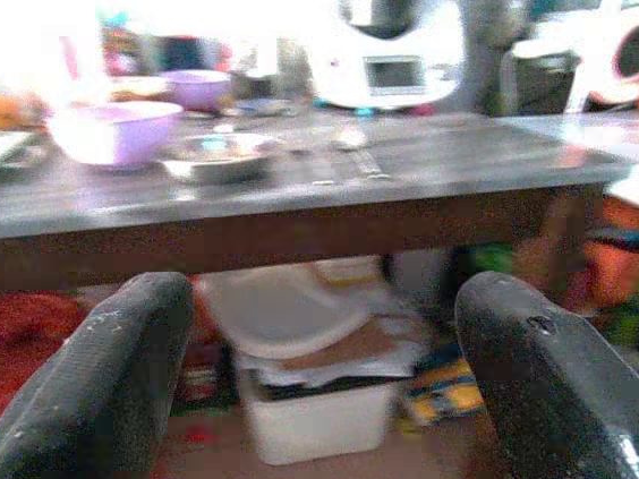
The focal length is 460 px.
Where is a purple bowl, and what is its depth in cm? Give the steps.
Position in the image: (119, 135)
Opposite edges: (51, 134), (170, 134)
Apparent size = 170 − 51 = 119 px
Physical size ≈ 13.1 cm
Depth = focal length × physical size ÷ apparent size = 460 × 13.1 ÷ 119 = 50.6 cm
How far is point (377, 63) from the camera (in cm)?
82.0
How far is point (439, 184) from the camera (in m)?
0.474
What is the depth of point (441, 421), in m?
1.044
